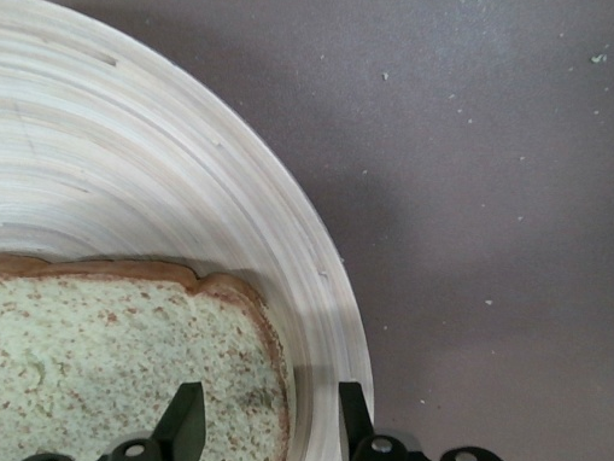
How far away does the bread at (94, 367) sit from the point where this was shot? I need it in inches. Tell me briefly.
It's 6.8 inches away.

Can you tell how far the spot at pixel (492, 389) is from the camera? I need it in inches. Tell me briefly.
It's roughly 8.4 inches from the lens.

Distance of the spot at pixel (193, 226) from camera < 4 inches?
No.

